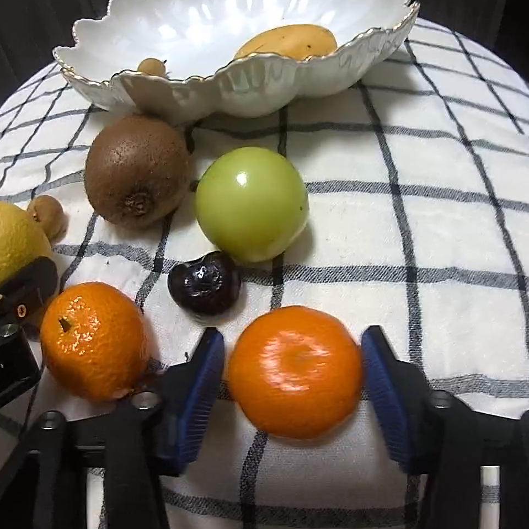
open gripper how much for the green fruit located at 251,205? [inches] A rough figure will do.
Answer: ~2 inches
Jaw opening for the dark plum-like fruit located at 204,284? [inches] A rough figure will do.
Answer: ~1 inch
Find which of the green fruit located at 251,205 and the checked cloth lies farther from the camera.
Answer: the checked cloth
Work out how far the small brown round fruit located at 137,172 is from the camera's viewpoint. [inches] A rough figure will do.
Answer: ~5 inches
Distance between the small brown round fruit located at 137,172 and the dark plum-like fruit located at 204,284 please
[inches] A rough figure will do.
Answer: ~2 inches
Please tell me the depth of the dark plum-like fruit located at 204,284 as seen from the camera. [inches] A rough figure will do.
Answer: ~5 inches
